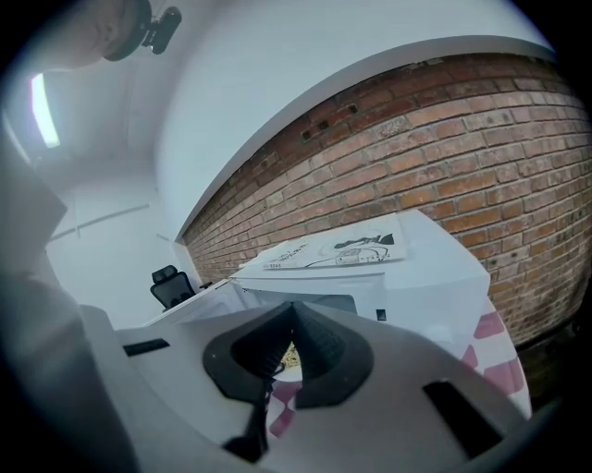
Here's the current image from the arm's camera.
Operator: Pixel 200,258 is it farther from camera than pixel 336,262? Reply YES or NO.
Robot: YES
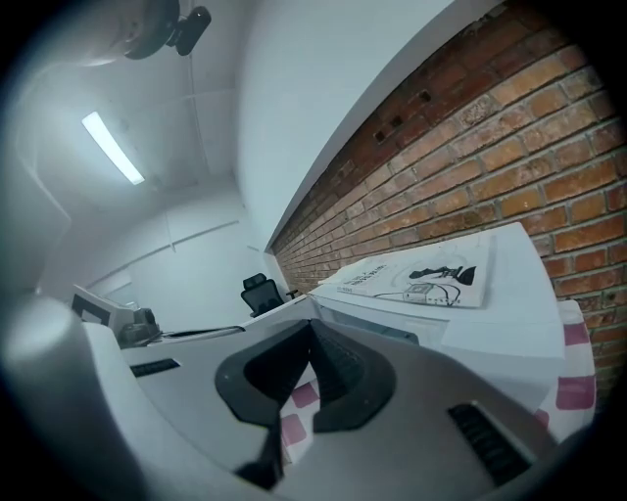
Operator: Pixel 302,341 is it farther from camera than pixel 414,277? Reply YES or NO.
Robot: NO
